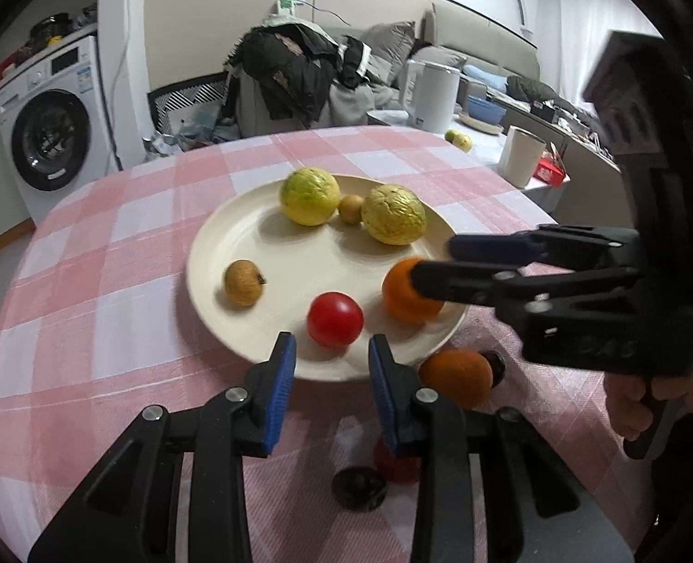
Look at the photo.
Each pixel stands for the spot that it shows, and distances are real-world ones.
The estimated distance from the spot at (198, 65) to the spot at (379, 485) is 189.4 centimeters.
The estimated distance from the spot at (195, 343) to the spot at (186, 168) is 26.9 centimeters.
The estimated distance from the spot at (408, 381) to the spot at (245, 126) is 144.7 centimeters.
